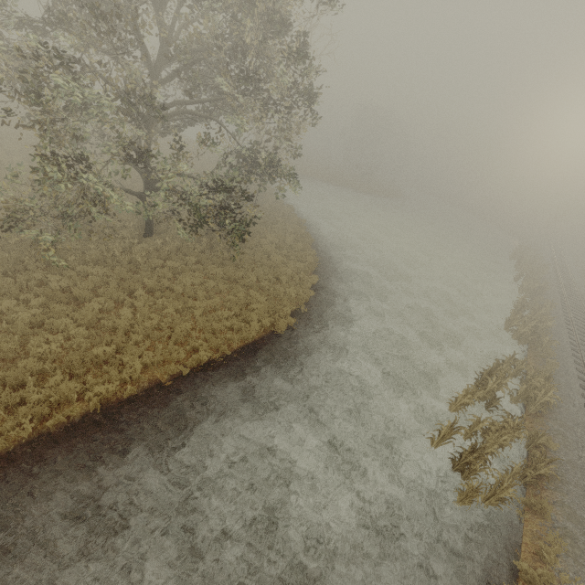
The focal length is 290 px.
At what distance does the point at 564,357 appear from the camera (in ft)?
60.9

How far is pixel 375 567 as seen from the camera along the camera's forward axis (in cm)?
747

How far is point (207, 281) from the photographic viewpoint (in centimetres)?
1493

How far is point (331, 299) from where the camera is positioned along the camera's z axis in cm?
1747

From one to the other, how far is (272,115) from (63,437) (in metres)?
13.7

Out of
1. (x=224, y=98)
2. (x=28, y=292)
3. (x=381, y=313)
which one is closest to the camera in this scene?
(x=28, y=292)

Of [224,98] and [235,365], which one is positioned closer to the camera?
[235,365]

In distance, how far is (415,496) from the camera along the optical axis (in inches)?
365

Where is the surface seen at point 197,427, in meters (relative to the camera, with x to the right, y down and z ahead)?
(-2.91, 4.15, 9.01)

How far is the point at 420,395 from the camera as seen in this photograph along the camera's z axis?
13.2 m

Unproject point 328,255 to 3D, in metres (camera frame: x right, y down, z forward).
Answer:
(2.81, -2.88, 22.73)

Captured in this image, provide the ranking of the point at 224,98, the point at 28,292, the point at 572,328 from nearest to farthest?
the point at 28,292 → the point at 224,98 → the point at 572,328

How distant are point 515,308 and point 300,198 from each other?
23.7m

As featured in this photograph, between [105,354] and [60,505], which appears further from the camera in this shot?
[105,354]

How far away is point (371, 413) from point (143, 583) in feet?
27.3

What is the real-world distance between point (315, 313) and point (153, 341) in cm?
806

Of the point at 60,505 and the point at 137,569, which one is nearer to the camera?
the point at 137,569

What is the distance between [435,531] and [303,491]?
13.4 ft

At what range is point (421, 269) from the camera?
2692 centimetres

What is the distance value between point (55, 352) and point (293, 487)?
8.69 meters

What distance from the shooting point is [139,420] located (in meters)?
8.61
